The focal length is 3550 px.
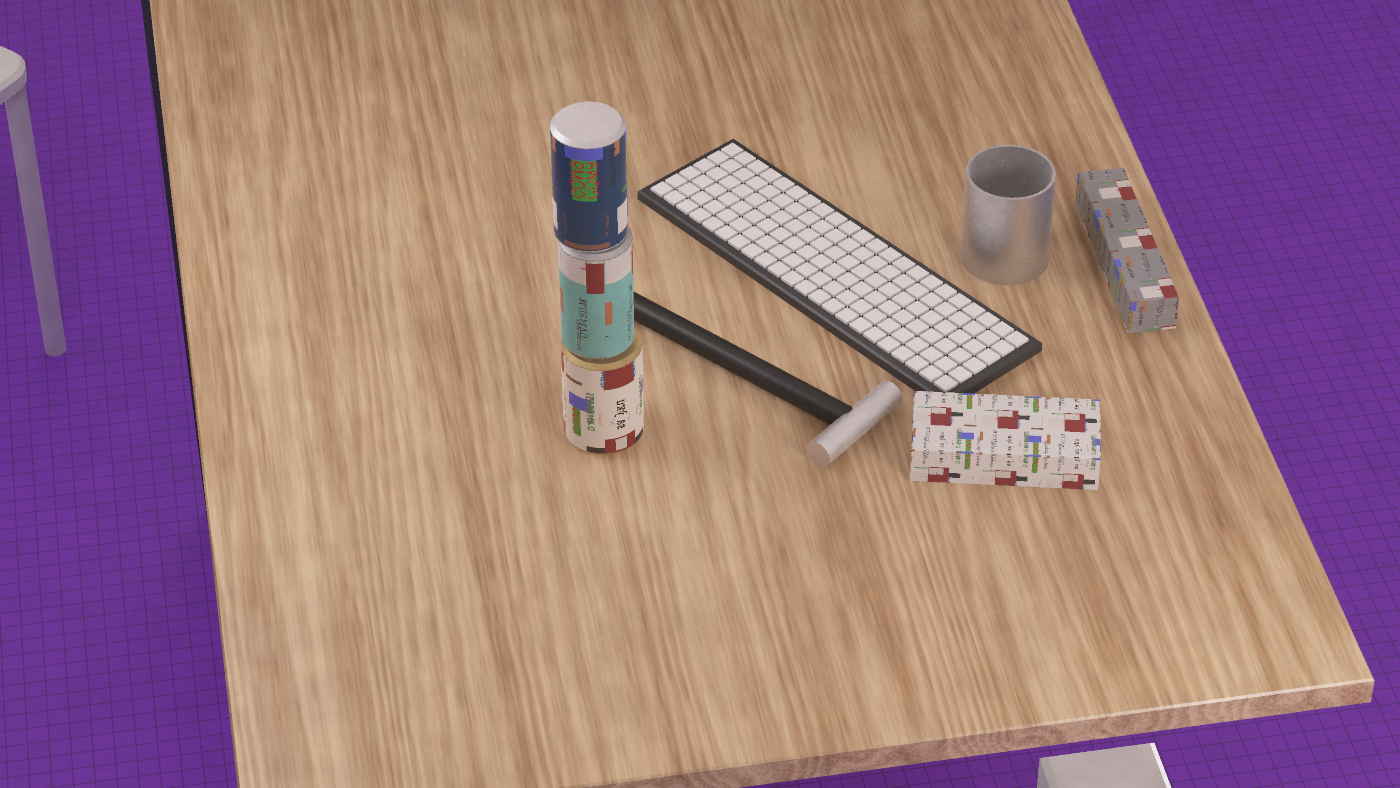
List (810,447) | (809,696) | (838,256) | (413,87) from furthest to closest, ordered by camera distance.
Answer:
(413,87), (838,256), (810,447), (809,696)

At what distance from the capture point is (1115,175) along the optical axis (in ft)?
11.55

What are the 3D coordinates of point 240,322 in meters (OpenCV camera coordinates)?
(-0.442, -0.069, 3.414)

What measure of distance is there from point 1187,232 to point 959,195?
137.1 cm

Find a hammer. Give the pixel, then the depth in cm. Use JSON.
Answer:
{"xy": [777, 382], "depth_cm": 331.3}

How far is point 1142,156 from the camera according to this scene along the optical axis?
4999 mm

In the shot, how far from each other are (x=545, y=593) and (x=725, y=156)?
2.077 ft

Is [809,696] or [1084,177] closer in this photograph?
[809,696]

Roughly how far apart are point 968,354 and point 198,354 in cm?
73.1

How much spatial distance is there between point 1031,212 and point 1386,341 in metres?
1.43

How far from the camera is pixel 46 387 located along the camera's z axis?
463.0 cm

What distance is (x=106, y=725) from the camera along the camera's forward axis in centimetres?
417.4

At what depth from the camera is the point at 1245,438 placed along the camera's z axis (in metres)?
3.29

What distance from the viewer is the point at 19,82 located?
438.1 centimetres

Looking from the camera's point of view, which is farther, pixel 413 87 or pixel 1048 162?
pixel 413 87

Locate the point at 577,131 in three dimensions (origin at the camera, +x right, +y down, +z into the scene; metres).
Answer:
(-0.105, -0.226, 3.055)

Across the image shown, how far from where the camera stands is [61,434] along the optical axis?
14.964 feet

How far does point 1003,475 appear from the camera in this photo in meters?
3.23

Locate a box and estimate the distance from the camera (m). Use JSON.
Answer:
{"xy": [1006, 440], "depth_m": 3.225}
